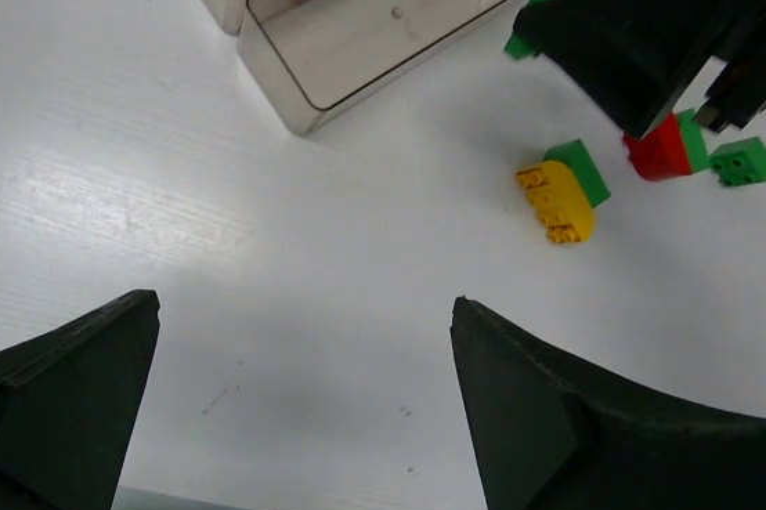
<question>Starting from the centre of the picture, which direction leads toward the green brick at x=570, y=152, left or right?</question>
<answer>right</answer>
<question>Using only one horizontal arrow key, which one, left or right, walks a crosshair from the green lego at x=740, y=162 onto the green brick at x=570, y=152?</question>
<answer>left</answer>
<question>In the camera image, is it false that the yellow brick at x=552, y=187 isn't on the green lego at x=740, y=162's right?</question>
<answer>no</answer>
